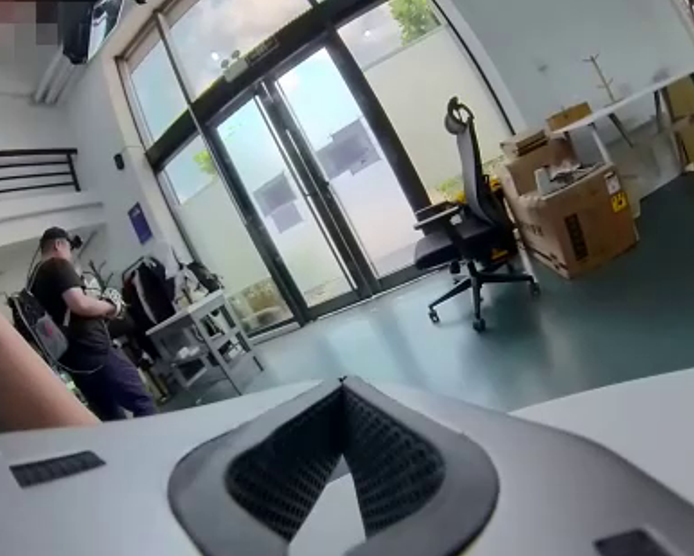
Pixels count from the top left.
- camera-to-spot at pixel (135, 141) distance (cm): 266
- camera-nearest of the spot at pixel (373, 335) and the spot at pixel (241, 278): spot at pixel (373, 335)
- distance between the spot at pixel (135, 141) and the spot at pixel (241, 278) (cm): 228
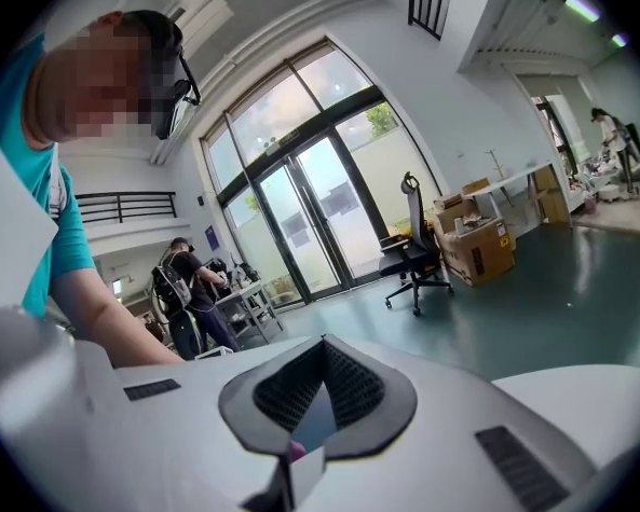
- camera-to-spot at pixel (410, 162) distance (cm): 194
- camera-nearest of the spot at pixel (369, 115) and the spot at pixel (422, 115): spot at pixel (422, 115)
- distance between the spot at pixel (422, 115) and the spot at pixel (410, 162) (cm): 65
